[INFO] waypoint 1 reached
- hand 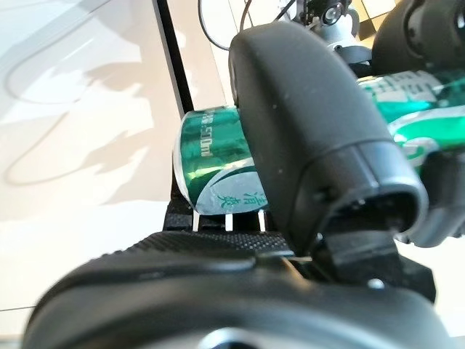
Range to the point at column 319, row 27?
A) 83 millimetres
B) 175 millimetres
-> B) 175 millimetres
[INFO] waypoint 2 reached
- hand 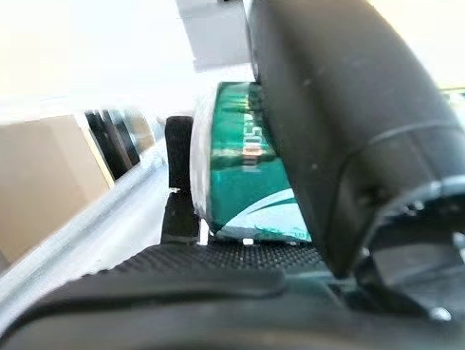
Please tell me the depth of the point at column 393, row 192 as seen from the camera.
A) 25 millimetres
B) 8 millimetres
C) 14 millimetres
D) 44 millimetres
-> D) 44 millimetres
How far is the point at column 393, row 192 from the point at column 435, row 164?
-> 8 millimetres.
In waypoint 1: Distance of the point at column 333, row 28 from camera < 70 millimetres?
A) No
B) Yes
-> A) No
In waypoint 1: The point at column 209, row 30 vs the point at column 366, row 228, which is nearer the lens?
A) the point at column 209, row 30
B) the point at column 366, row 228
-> B) the point at column 366, row 228
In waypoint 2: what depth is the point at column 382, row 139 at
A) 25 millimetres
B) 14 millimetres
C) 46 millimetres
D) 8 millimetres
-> C) 46 millimetres
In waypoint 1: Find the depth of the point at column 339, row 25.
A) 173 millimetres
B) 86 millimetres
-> A) 173 millimetres
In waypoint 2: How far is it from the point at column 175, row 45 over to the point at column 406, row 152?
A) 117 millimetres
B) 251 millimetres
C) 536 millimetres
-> B) 251 millimetres
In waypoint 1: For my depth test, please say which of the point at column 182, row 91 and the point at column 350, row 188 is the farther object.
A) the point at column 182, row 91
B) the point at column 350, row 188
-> A) the point at column 182, row 91
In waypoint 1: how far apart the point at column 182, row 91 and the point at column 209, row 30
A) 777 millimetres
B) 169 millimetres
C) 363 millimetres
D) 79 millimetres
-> D) 79 millimetres
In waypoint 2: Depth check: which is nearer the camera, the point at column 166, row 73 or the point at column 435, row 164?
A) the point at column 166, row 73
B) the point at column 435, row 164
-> B) the point at column 435, row 164
